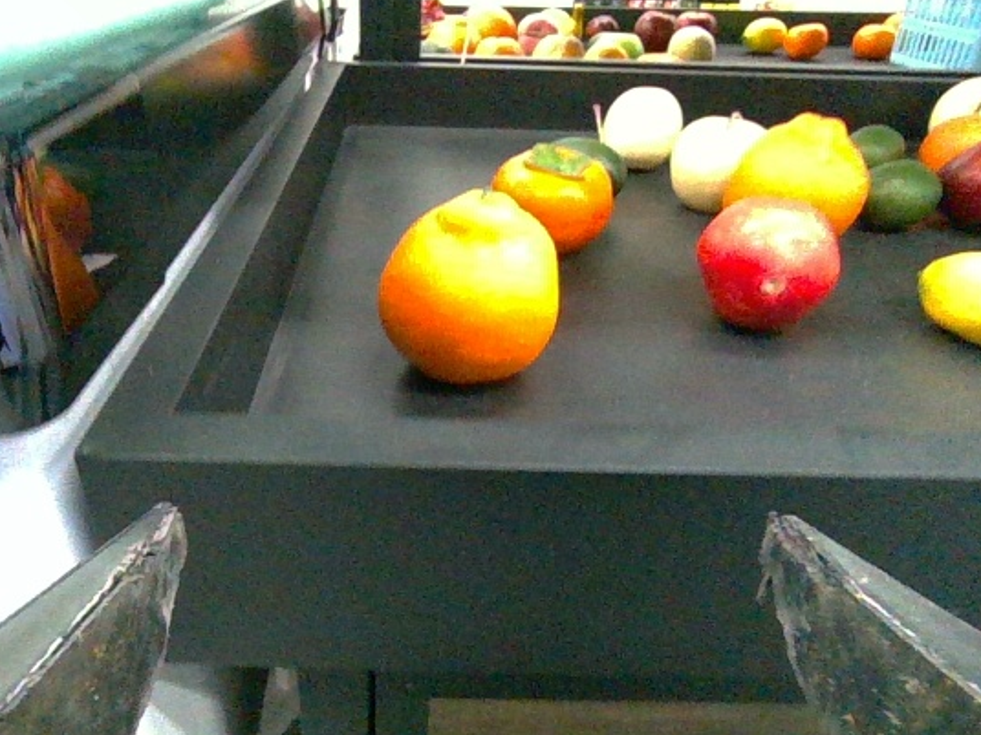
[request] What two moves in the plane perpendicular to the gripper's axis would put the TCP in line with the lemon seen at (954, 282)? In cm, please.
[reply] Shift 30.7 cm to the right and 9.0 cm down.
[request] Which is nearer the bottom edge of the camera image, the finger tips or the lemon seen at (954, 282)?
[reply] The finger tips are nearer the bottom of the camera image than the lemon seen at (954, 282).
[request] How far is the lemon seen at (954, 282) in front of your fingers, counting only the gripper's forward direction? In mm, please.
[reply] 311 mm ahead.
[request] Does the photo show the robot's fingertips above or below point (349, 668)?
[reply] In the photo, the robot's fingertips are above point (349, 668).
